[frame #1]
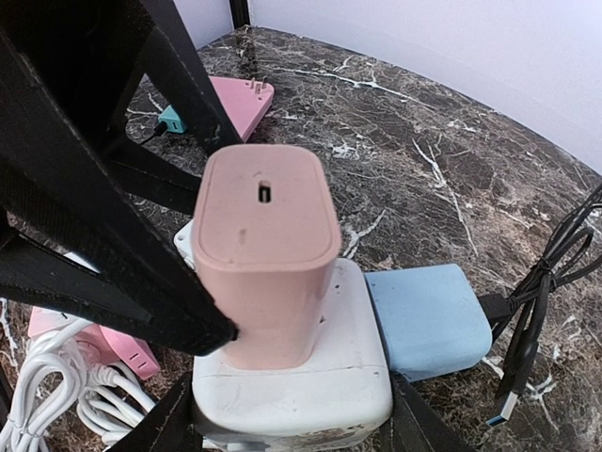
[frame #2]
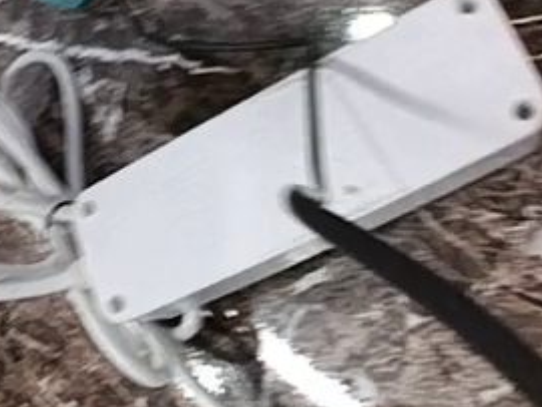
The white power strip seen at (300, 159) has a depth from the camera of 0.21 m.
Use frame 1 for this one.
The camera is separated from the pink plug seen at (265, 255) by 0.05 m.
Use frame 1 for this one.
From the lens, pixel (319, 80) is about 0.46 m away.
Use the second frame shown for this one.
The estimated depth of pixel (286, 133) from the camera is 0.21 m.
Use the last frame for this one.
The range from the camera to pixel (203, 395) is 0.25 m.
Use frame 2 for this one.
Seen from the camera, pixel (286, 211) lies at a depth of 0.21 m.
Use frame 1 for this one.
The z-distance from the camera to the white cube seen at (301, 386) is 0.08 m.
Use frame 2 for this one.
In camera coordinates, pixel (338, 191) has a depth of 0.20 m.
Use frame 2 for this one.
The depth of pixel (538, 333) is 0.21 m.
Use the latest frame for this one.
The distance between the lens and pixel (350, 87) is 0.20 m.
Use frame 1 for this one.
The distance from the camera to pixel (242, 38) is 0.57 m.
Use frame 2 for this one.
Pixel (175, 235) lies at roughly 0.22 m from the camera.
